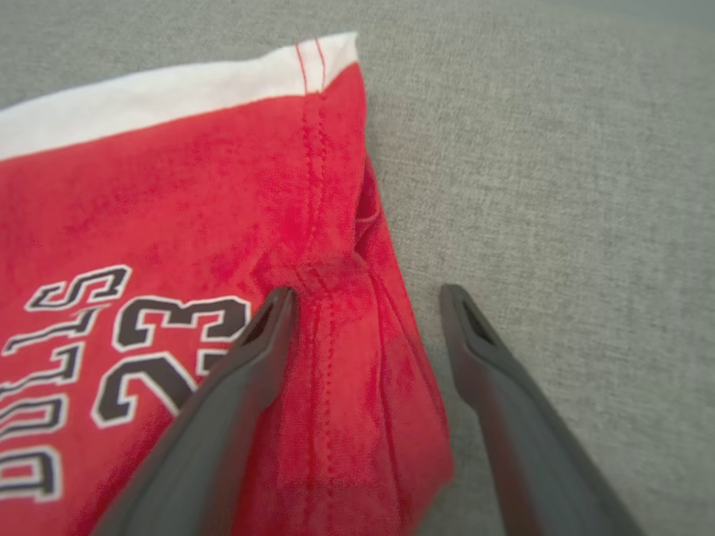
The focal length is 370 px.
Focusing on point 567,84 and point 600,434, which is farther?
point 567,84

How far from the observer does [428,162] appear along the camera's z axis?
0.121 m

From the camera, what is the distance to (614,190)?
11.5cm

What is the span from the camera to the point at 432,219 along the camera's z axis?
113 mm

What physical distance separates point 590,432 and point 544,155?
3.29 inches

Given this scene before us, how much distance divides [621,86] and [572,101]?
0.073 feet

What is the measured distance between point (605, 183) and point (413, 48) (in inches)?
3.38

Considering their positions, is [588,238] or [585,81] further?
[585,81]

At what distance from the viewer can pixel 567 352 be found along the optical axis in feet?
0.326

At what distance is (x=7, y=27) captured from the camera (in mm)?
155

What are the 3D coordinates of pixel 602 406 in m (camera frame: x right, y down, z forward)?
(0.064, 0.036, 0.095)

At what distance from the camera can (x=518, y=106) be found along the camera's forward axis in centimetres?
12.9

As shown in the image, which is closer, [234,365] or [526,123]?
[234,365]

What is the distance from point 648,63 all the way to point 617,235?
0.272 ft

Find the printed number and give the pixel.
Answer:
[145,371]

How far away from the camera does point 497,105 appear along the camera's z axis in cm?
12.9

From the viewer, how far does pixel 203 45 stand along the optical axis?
0.474 feet

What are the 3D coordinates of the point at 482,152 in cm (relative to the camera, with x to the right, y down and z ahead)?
(4.1, -3.8, 12.2)
